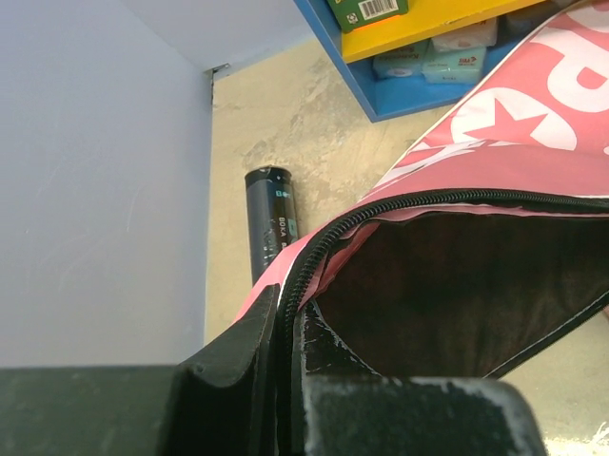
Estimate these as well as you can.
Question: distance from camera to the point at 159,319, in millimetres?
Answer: Around 544 mm.

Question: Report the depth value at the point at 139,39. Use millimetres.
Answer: The depth is 602 mm.

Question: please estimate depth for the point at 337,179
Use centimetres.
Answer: Around 53.5 cm.

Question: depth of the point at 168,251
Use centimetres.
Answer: 57.9 cm, roughly.

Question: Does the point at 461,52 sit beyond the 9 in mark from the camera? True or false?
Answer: True

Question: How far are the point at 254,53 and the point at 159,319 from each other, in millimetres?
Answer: They're about 491 mm apart.

